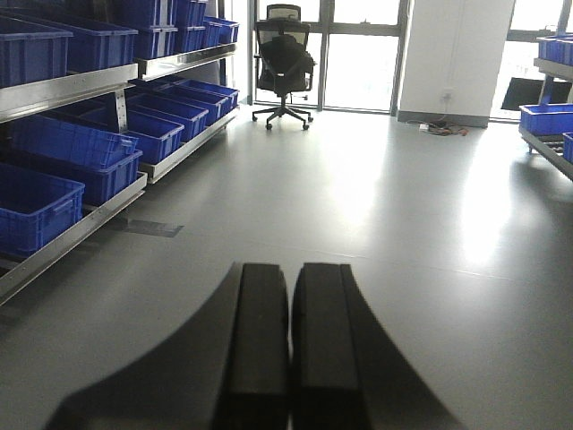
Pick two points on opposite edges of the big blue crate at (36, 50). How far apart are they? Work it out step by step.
Real span ~ 18.9 cm
Edge pixels: (36, 24), (36, 81)
Span in pixels = 81 - 24 = 57 px
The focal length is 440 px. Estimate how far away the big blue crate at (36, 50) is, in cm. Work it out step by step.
Depth = focal length * real span / span in pixels = 440 * 18.9 / 57 = 145.9 cm
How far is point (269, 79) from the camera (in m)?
4.130
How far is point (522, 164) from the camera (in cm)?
342.1
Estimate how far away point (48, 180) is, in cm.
172.3
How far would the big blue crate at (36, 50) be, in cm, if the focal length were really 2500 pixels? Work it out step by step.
Depth = focal length * real span / span in pixels = 2500 * 18.9 / 57 = 828.9 cm
